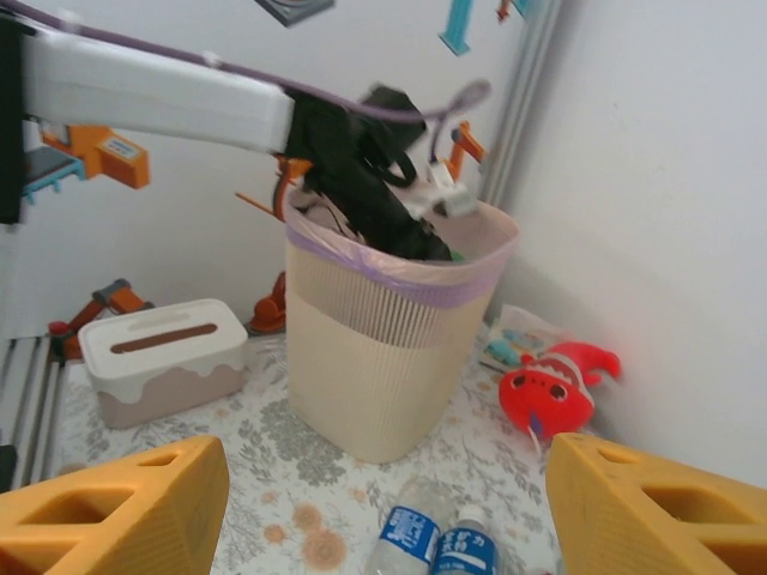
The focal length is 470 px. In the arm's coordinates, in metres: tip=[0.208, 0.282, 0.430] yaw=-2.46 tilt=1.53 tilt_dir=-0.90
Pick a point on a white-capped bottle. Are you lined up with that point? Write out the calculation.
White-capped bottle: at (422, 514)
Going straight down, the gripper lands: below the picture
Offset right in the picture ~ 0.106 m
Offset up in the picture ~ 0.249 m
Picture right, in the arm's axes = (cos(yaw), sin(yaw)) = (cos(-2.46), sin(-2.46)) = (-0.777, -0.630)
Picture up, in the arm's axes = (-sin(yaw), cos(yaw)) = (0.630, -0.777)
Move = offset right * picture right + offset up * picture up = 0.106 * (-0.777, -0.630) + 0.249 * (0.630, -0.777) = (0.075, -0.260) m
Target = tip + move = (0.208, 0.282) + (0.075, -0.260) = (0.283, 0.022) m
Distance to move = sqrt(0.075**2 + (-0.260)**2) = 0.271 m
Lined up (within 0.02 m)? 0.271 >= 0.02, so no
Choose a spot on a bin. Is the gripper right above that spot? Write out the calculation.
Bin: at (381, 324)
Going straight down, the gripper lands: below the picture
Offset right in the picture ~ 0.032 m
Offset up in the picture ~ 0.337 m
Picture right, in the arm's axes = (cos(yaw), sin(yaw)) = (cos(-2.46), sin(-2.46)) = (-0.777, -0.630)
Picture up, in the arm's axes = (-sin(yaw), cos(yaw)) = (0.630, -0.777)
Move = offset right * picture right + offset up * picture up = 0.032 * (-0.777, -0.630) + 0.337 * (0.630, -0.777) = (0.187, -0.282) m
Target = tip + move = (0.208, 0.282) + (0.187, -0.282) = (0.395, 0.000) m
Distance to move = sqrt(0.187**2 + (-0.282)**2) = 0.338 m
Lined up (within 0.02 m)? 0.338 >= 0.02, so no
